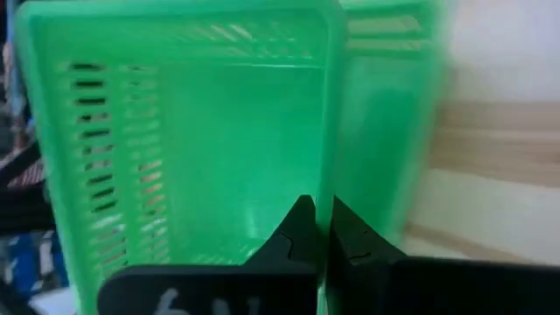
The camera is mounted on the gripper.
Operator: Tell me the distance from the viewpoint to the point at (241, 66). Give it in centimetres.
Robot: Around 15.7 centimetres.
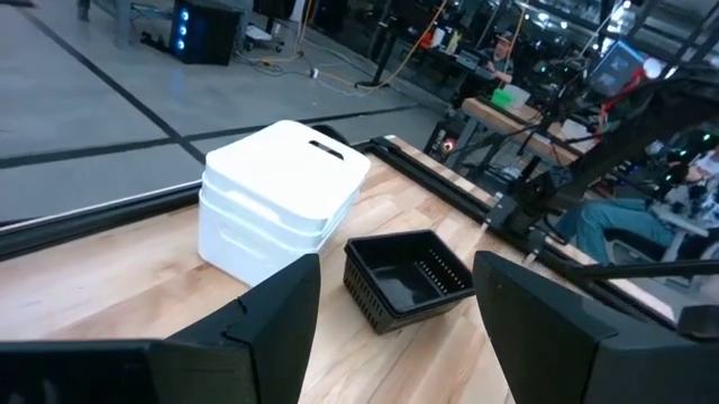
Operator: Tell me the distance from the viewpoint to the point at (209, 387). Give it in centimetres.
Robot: Around 4.6 centimetres.
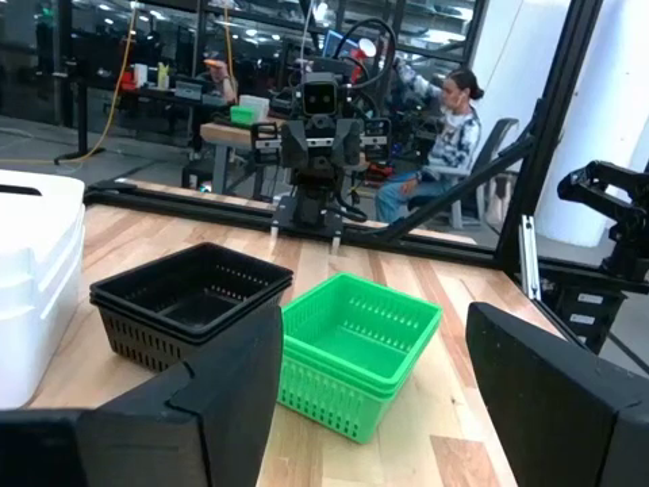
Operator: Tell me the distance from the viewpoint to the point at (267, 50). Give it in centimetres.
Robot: Around 390.3 centimetres.
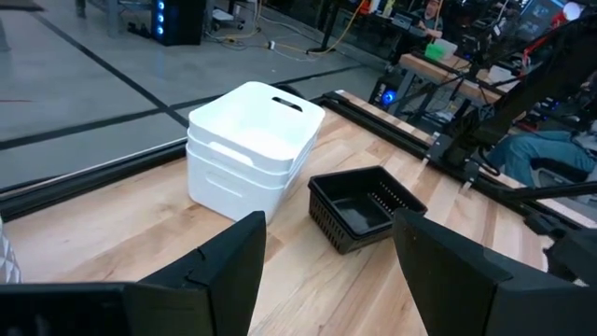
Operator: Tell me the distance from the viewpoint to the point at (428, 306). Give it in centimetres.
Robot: Around 8.2 centimetres.
